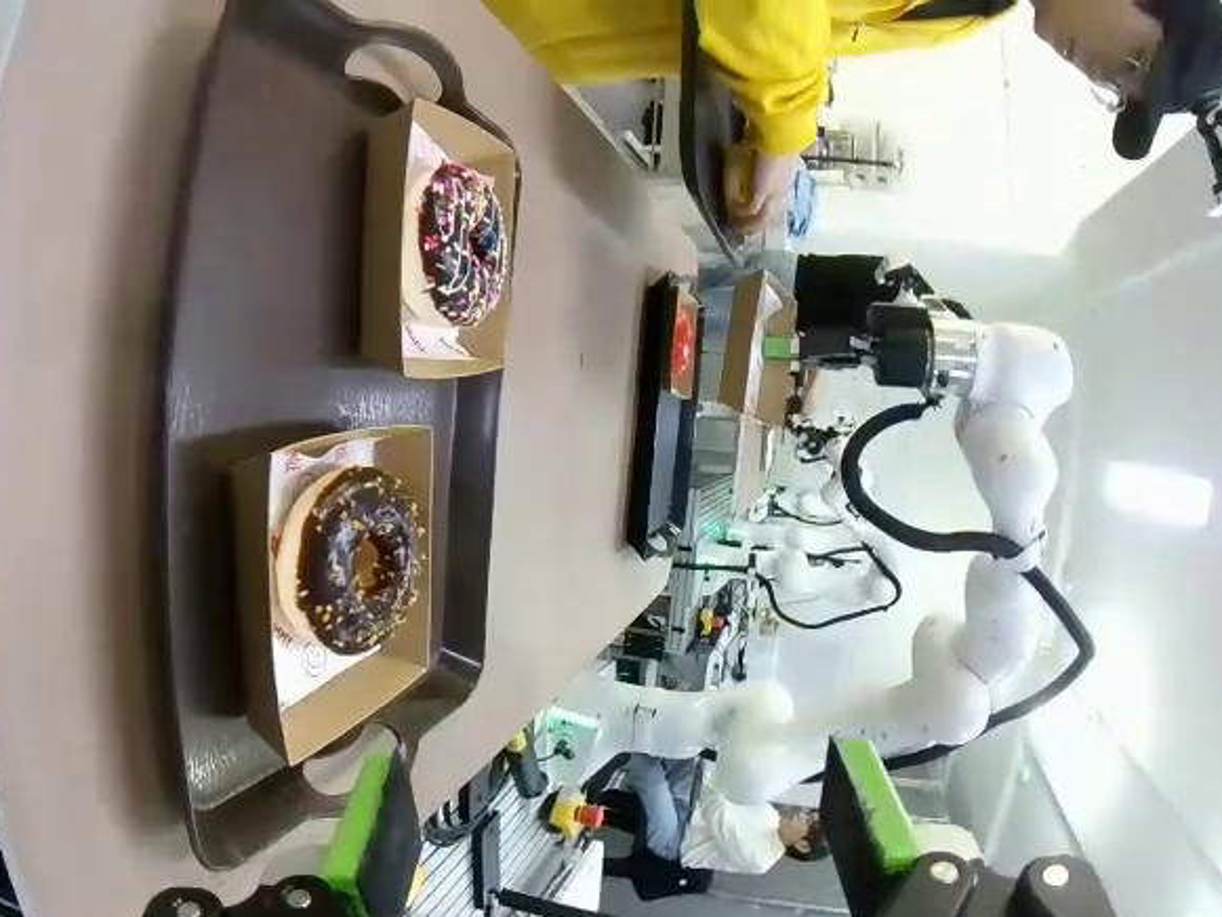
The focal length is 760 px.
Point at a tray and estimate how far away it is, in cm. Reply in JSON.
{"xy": [261, 369], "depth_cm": 31.4}
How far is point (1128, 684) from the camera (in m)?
2.77
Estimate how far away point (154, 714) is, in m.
0.27
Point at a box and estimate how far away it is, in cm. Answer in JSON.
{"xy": [312, 695], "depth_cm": 35.7}
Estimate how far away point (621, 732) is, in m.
1.19
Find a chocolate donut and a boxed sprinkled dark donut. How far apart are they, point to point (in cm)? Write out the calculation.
Chocolate donut: at (350, 547), depth ~ 33.7 cm
Boxed sprinkled dark donut: at (335, 505), depth ~ 33.3 cm
Difference across the image ~ 2.0 cm
Depth difference = 33.7 - 33.3 = 0.4 cm
Total distance = sqrt(difference across the image**2 + depth difference**2) = sqrt(2.0**2 + 0.4**2) = 2.0 cm
